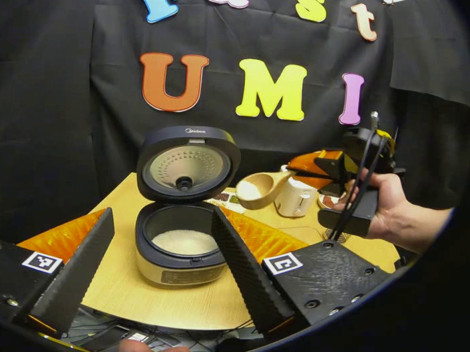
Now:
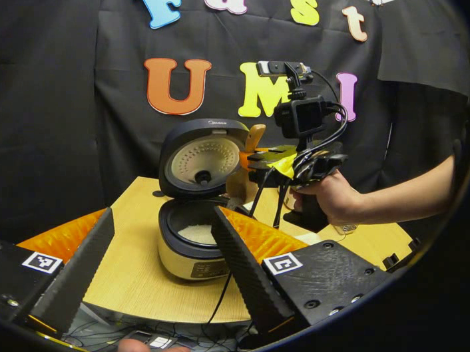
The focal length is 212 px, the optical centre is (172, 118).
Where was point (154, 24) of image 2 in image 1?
[151, 18]
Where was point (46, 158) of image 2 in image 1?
[41, 153]
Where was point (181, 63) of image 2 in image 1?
[178, 58]
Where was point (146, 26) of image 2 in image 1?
[143, 20]
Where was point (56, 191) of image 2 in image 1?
[51, 185]
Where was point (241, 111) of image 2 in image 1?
[239, 110]
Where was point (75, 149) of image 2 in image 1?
[70, 144]
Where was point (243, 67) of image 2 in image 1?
[242, 64]
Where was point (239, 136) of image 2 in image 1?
[218, 145]
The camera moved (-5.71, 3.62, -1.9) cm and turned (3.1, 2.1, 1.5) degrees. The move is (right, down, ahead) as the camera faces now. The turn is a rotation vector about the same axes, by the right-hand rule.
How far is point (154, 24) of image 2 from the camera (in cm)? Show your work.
Match in image 1: (151, 18)
Lens distortion: too large to triangulate
Depth: about 93.9 cm
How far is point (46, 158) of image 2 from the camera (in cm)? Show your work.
Match in image 1: (41, 153)
Lens distortion: too large to triangulate
Depth: about 74.5 cm
